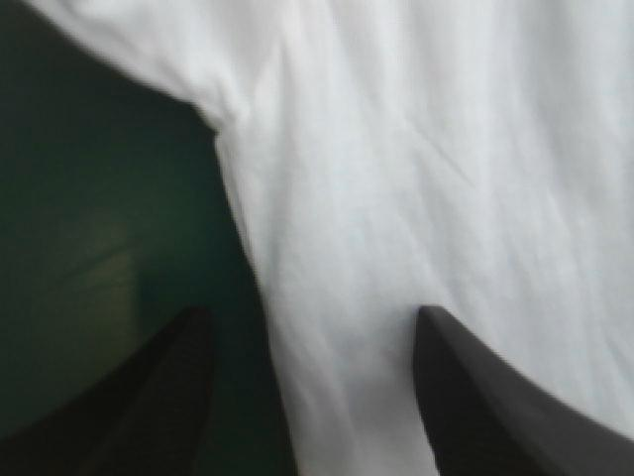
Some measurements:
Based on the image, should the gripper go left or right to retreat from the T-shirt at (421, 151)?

left

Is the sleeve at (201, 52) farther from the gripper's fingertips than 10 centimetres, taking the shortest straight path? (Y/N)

N

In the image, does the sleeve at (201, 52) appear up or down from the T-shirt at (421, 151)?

up

